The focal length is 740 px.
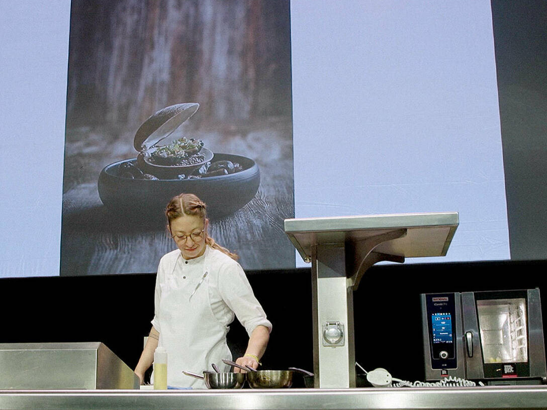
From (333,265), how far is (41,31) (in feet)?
8.45

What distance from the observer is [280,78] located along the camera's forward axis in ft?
11.4

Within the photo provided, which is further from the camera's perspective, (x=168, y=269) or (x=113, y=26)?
(x=113, y=26)

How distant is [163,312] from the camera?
2.82 meters

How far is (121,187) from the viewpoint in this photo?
348cm

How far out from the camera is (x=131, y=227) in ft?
11.3

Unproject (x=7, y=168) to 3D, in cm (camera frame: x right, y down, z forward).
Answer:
(-129, -18, 352)

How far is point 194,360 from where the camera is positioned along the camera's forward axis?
8.95 feet

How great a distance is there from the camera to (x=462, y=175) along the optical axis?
323cm

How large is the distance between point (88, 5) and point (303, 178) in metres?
1.40

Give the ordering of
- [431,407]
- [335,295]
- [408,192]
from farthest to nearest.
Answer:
[408,192]
[335,295]
[431,407]

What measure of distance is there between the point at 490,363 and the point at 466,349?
0.34 ft

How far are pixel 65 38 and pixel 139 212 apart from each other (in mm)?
964

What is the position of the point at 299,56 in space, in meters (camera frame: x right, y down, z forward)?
(0.12, -0.70, 3.46)

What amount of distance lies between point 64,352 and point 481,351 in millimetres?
1962

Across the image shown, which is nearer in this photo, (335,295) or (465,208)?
(335,295)

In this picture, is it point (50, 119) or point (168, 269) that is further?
point (50, 119)

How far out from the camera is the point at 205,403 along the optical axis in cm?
125

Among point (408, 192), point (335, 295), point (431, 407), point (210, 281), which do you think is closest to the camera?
point (431, 407)

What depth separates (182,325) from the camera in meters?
2.76

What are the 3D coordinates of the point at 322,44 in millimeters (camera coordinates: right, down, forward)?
(227, -747, 3457)

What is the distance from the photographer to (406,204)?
322 cm

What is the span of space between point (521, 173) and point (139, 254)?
5.71 ft
